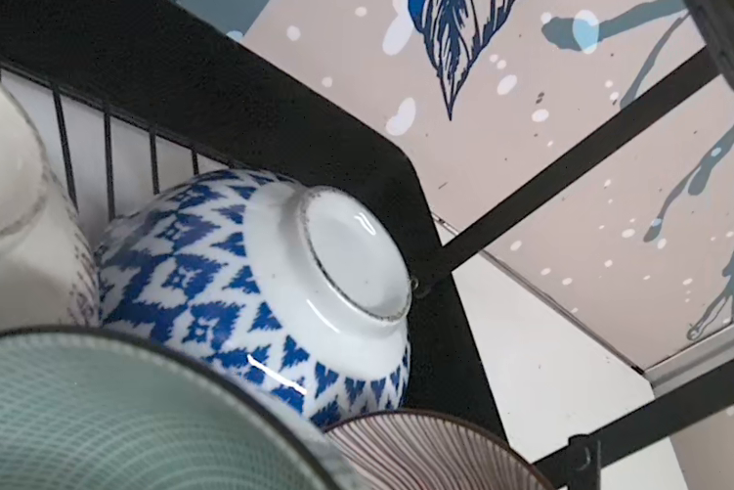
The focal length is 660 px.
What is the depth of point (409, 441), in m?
0.186
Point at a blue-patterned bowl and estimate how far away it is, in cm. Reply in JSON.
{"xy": [255, 273], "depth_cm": 18.7}
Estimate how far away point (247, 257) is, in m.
0.188
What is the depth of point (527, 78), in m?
0.458
